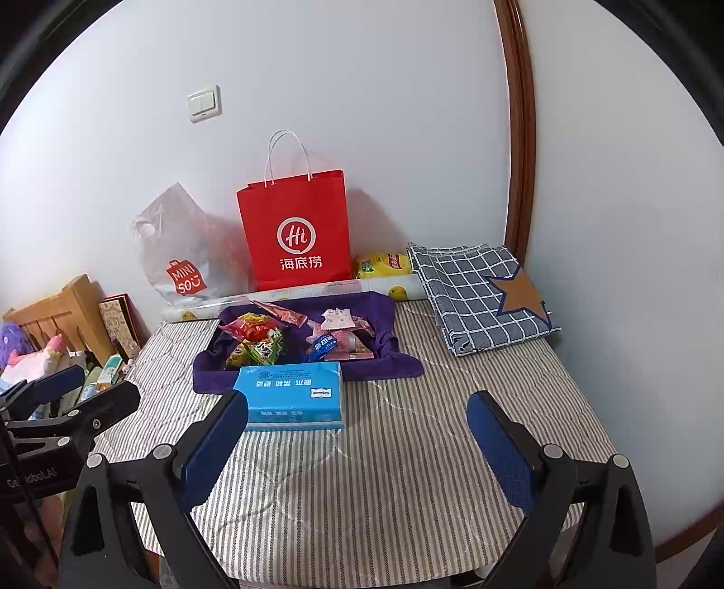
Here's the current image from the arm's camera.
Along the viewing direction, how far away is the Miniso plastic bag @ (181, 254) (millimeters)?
About 516 mm
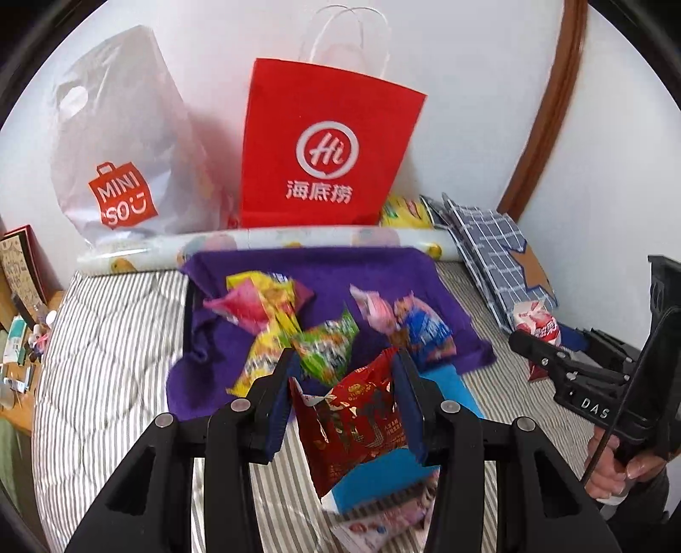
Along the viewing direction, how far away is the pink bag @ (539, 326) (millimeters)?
About 167 mm
